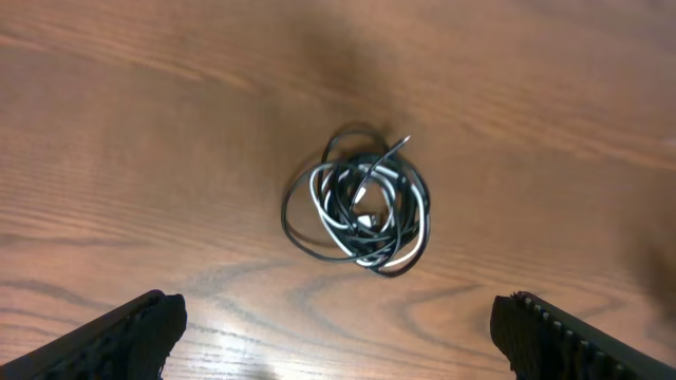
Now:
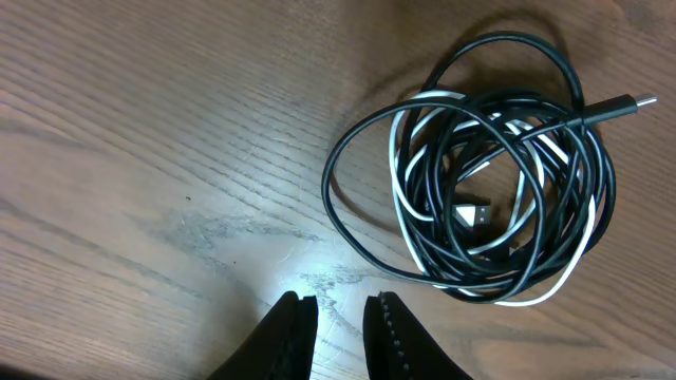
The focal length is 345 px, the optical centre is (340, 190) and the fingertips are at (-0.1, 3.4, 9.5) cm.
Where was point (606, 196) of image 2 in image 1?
[424, 188]
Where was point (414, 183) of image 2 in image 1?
[331, 211]
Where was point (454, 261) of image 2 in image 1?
[365, 243]
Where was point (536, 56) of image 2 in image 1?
[366, 138]
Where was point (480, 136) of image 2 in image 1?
[352, 177]
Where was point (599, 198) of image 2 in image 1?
[418, 186]
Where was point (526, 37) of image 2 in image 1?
[356, 130]
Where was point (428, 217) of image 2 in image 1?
[345, 225]
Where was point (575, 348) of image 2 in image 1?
[467, 293]
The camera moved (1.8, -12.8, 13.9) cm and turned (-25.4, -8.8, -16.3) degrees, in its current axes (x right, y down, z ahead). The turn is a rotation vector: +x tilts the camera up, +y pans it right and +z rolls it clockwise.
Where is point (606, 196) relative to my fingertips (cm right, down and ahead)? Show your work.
In image 1: (424, 188)
Lens distortion: small
Without the rotation = (424, 188) rotated by (25.4, 8.8, 16.3) degrees = (515, 59)
Disparity in y = 59 − 196 = -137 px
Pixels from centre = 59 − 190 = -131 px
Depth = (focal length × move down − pixels from centre × move ahead) ÷ disparity = (345 × (-12.8) − (-131) × 13.9) ÷ (-137) = (-4416 − (-1820.9)) ÷ (-137) = -2595.1 ÷ (-137) = 18.9 cm
Right of the camera ≈ 14.8 cm
Down from the camera ≈ 0.4 cm
From the fingertips = (right, down, depth) − fingertips = (14.8, 0.4, 18.9) − (-0.1, 3.4, 9.5) = (14.9, -3.0, 9.4) cm
Between the fingers? no
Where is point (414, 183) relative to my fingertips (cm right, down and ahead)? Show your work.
In image 1: (331, 211)
Lens distortion: small
Without the rotation = (331, 211) rotated by (25.4, 8.8, 16.3) degrees = (403, 57)
Disparity in y = 57 − 183 = -126 px
Pixels from centre = 57 − 190 = -133 px
Depth = (focal length × move down − pixels from centre × move ahead) ÷ disparity = (345 × (-12.8) − (-133) × 13.9) ÷ (-126) = (-4416 − (-1848.7)) ÷ (-126) = -2567.3 ÷ (-126) = 20.4 cm
Right of the camera = (x − centre x) × depth ÷ focal length = (414 − 340) × 20.4 ÷ 345 = 4.4 cm
Down from the camera = (y − centre y) × depth ÷ focal length = (183 − 190) × 20.4 ÷ 345 = -0.4 cm
From the fingertips = (right, down, depth) − fingertips = (4.4, -0.4, 20.4) − (-0.1, 3.4, 9.5) = (4.5, -3.8, 10.9) cm
Between the fingers? no
